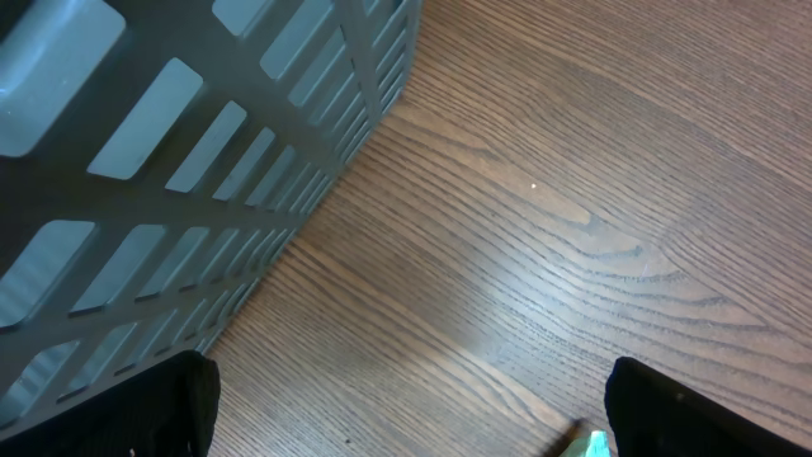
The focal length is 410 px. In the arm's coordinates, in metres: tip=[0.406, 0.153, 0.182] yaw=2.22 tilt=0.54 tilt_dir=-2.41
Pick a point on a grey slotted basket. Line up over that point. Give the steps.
Grey slotted basket: at (193, 109)
Spot straight below the gripper: (418, 302)
Gap right in the picture: about -0.050 m
Gap up in the picture: about 0.062 m
Picture right, in the arm's axes = (cos(yaw), sin(yaw)) = (cos(2.22), sin(2.22)) = (-0.605, 0.797)
Picture up, in the arm's axes = (-sin(yaw), cos(yaw)) = (-0.797, -0.605)
Move = gap right * picture right + gap up * picture up = -0.050 * (-0.605, 0.797) + 0.062 * (-0.797, -0.605) = (-0.019, -0.077) m
Goal = tip + move = (0.406, 0.153) + (-0.019, -0.077) = (0.387, 0.076) m
Distance to move = sqrt((-0.019)^2 + (-0.077)^2) = 0.079 m
Lined up to begin with (within 0.02 m)? 0.079 >= 0.02, so no
